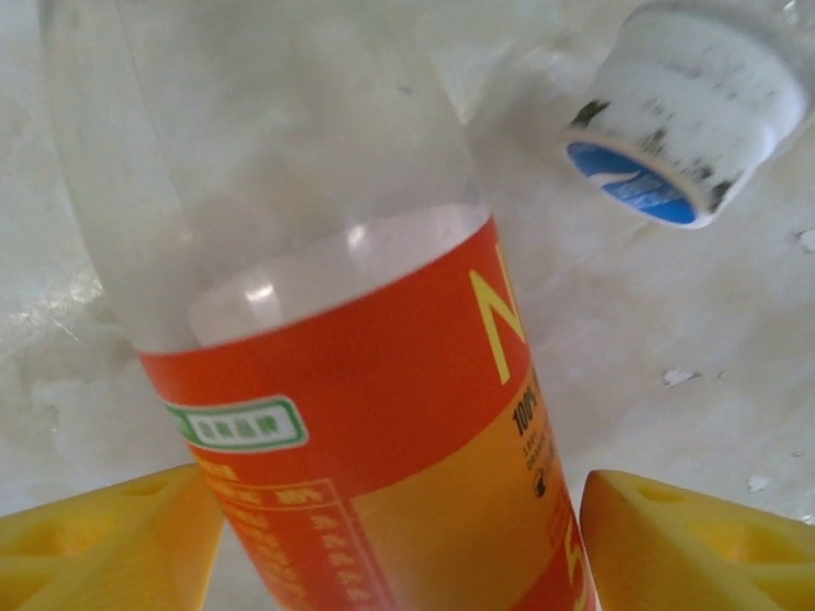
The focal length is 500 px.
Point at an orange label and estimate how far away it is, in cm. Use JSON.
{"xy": [369, 438], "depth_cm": 5.7}
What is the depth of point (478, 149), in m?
0.11
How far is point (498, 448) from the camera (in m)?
0.07
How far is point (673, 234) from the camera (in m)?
0.12
